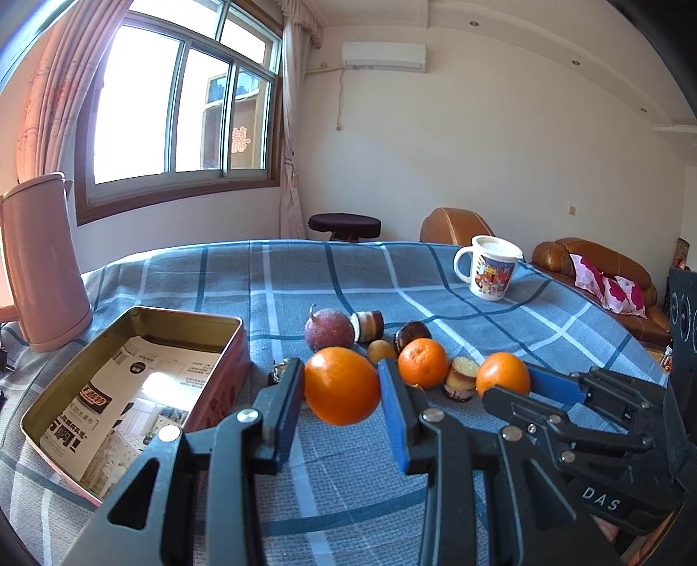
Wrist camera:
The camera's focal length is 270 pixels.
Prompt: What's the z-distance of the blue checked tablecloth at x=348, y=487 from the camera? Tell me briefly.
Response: Approximately 5.5 inches.

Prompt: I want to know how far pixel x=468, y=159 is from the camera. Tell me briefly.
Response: I'd estimate 80.4 inches.

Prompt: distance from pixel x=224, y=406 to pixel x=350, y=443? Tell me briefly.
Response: The distance is about 3.9 inches.

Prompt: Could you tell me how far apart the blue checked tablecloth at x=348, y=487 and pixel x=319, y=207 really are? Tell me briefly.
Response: My estimate is 102.6 inches.

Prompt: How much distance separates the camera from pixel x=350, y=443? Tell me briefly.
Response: Close to 6.9 inches.

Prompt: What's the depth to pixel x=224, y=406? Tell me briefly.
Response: Maybe 7.0 inches.

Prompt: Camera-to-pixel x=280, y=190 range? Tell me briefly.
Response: It's roughly 89.8 inches from the lens.

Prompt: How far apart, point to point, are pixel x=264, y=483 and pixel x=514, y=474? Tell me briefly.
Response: Roughly 5.9 inches in a straight line.

